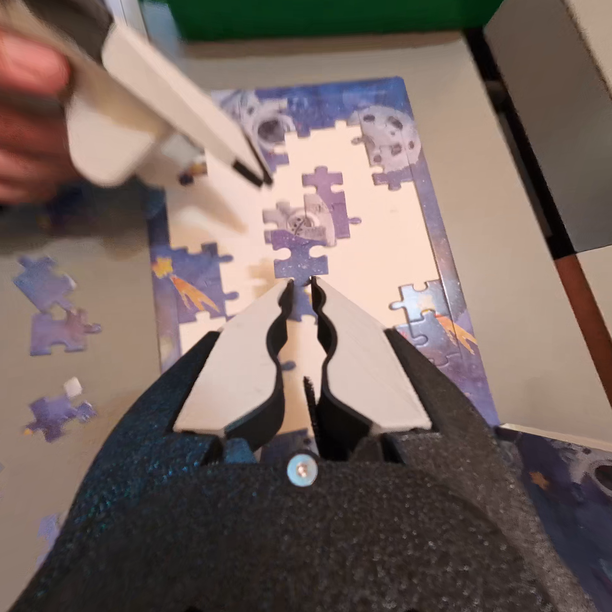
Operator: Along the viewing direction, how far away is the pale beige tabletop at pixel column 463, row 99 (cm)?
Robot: I'd estimate 21.7 cm.
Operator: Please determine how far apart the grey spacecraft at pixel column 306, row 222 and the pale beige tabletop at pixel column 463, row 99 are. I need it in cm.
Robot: That's roughly 17.6 cm.
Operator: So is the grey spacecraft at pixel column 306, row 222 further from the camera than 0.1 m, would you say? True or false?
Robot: true
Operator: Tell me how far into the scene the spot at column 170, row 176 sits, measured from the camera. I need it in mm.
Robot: I'd estimate 190 mm.
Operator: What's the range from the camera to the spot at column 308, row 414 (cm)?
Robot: 16.8 cm or so.
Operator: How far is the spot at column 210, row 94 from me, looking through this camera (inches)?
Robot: Looks like 8.0 in.
